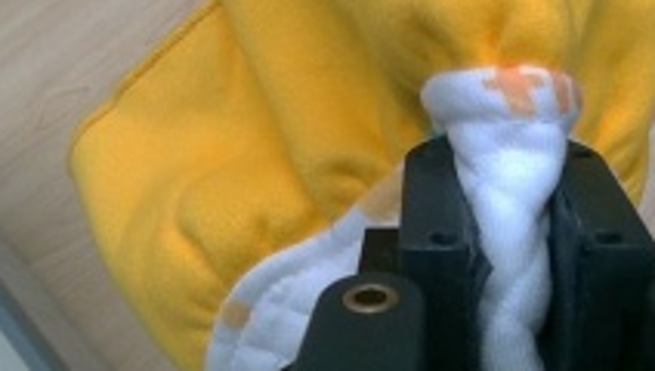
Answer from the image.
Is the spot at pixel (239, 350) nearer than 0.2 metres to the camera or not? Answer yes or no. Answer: Yes
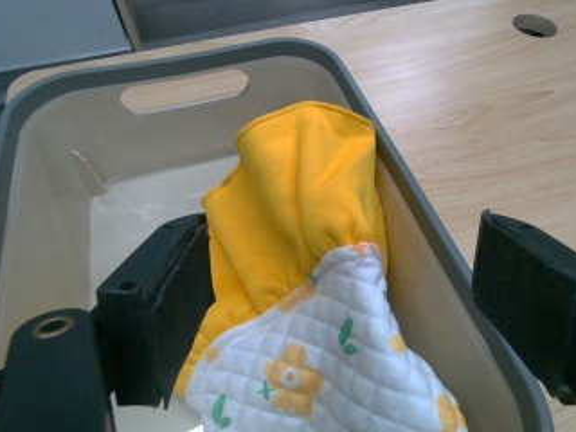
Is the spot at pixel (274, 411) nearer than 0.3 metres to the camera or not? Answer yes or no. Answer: Yes
